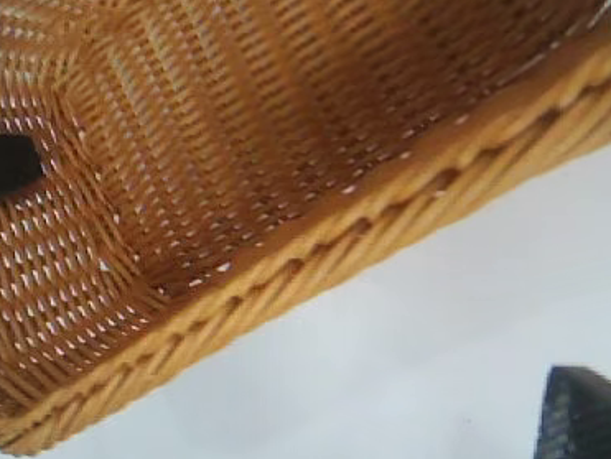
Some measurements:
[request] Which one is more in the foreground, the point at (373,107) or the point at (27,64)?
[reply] From the camera's viewpoint, the closer of the point at (373,107) and the point at (27,64) is the point at (373,107).
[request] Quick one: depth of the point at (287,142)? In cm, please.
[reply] The camera is separated from the point at (287,142) by 33.5cm.
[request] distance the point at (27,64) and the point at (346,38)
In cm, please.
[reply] The point at (27,64) and the point at (346,38) are 14.3cm apart.
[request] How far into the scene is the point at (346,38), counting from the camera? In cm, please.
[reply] In this image, the depth of the point at (346,38) is roughly 31.3cm.
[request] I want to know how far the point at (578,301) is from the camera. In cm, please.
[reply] The point at (578,301) has a depth from the camera of 27.3cm.
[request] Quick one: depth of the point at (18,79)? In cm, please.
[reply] The point at (18,79) sits 35.6cm from the camera.
